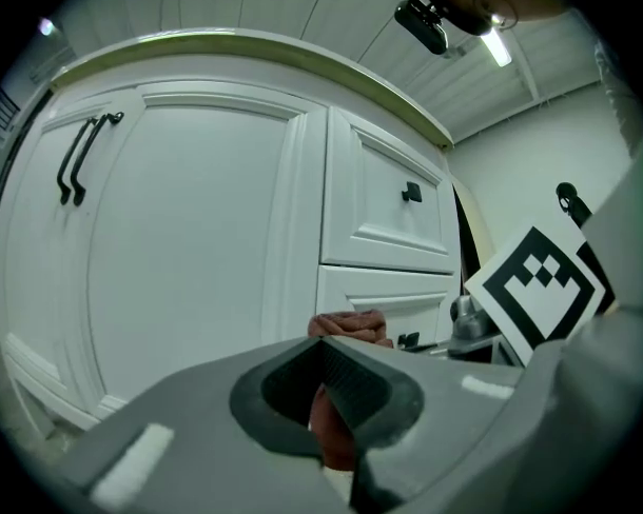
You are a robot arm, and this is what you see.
Relative to the camera, the spot at pixel (391, 124) sits at a depth of 0.24 metres.
Relative to the camera, the spot at pixel (425, 190) sits at a depth of 0.25 metres.
Relative to the camera, the spot at pixel (347, 376) sits at a depth of 0.08 metres.
Relative to the camera, the spot at pixel (365, 318) sits at a depth of 0.14 metres.
